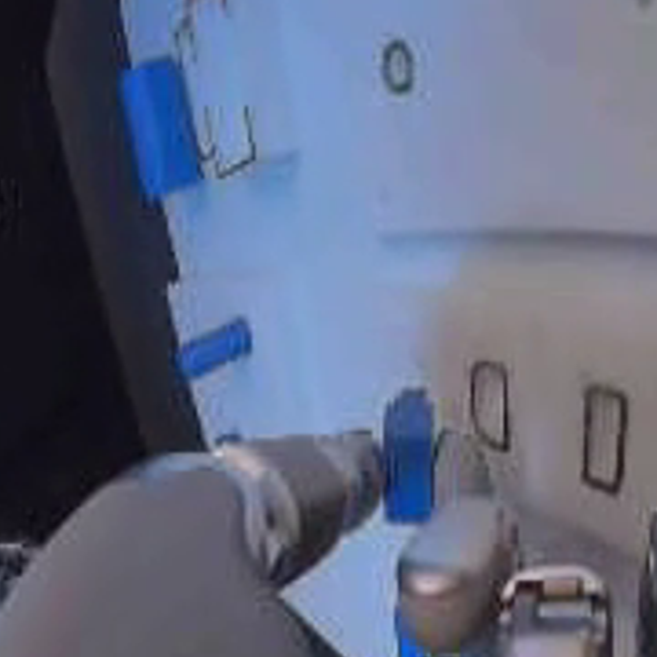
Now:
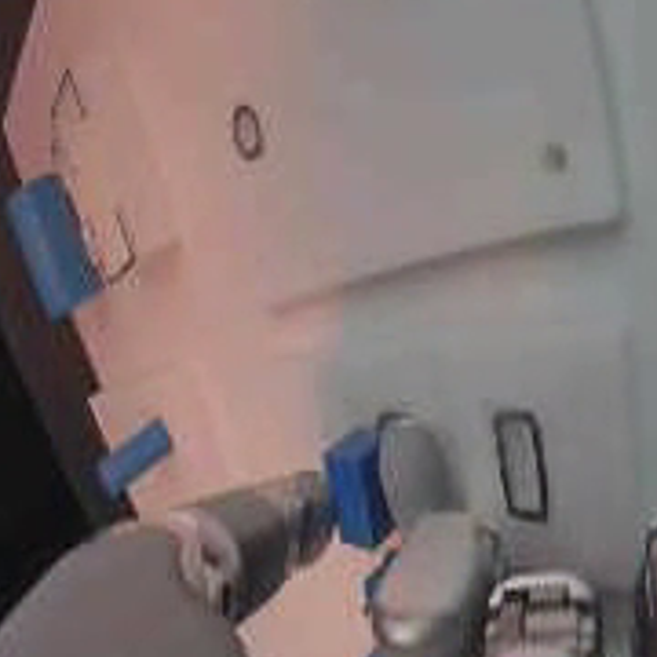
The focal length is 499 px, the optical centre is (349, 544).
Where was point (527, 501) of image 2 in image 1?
[602, 471]
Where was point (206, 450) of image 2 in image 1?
[286, 360]
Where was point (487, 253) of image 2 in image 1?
[607, 241]
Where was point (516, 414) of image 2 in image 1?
[609, 391]
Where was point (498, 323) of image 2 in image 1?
[606, 305]
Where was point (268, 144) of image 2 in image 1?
[417, 83]
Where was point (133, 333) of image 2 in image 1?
[229, 232]
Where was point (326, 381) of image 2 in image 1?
[429, 318]
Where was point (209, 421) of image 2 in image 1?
[297, 332]
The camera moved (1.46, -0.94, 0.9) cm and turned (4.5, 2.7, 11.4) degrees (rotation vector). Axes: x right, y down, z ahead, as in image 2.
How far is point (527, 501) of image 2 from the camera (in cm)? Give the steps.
Same point in image 1: (602, 471)
Lens distortion: too large to triangulate
Estimated depth ≈ 11.6 cm
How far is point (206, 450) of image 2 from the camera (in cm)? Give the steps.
Same point in image 1: (286, 360)
Lens distortion: too large to triangulate
Estimated depth ≈ 22.5 cm
